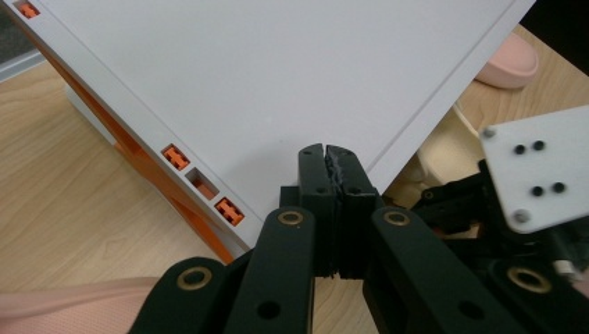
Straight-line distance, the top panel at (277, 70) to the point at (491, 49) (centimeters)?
I get 11.7cm.

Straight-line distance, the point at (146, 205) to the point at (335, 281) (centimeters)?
I get 17.8cm.

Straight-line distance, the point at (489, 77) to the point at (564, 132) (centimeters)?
I get 31.2cm.

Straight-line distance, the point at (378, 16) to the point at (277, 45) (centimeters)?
I get 5.9cm.

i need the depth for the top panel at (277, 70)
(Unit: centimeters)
Somewhere near 12.5cm.

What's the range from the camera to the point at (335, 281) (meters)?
0.264m or so.

